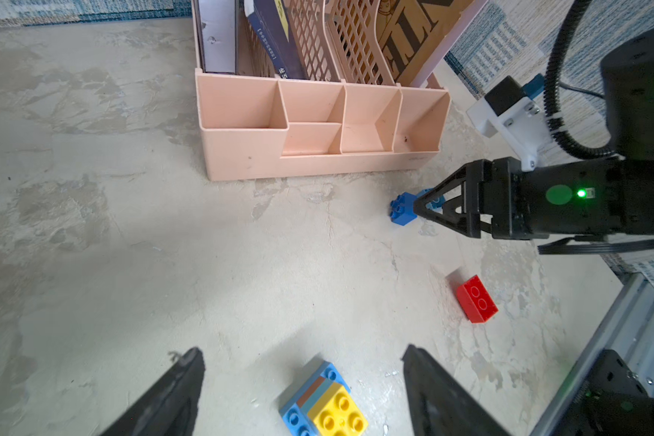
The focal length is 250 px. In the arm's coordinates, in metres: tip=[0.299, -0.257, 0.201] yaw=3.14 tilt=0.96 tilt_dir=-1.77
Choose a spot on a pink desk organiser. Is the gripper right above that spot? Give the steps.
Pink desk organiser: at (242, 156)
Where the gripper would land: (261, 354)
Offset right in the image: about -0.041 m
Offset up in the image: about 0.177 m
Image right, in the arm's axes = (cos(yaw), sin(yaw)) = (cos(3.14), sin(3.14)) = (-1.000, 0.002)
Image up, in the arm's axes = (-sin(yaw), cos(yaw)) = (-0.002, -1.000)
Move = offset right * image right + offset up * image up = -0.041 * (-1.000, 0.002) + 0.177 * (-0.002, -1.000) = (0.041, -0.177) m
Goal = tip + move = (0.299, -0.257) + (0.041, -0.177) = (0.340, -0.434) m
Length of the move = sqrt(0.041^2 + (-0.177)^2) = 0.182 m
Lined up (within 0.02 m)? 0.182 >= 0.02, so no
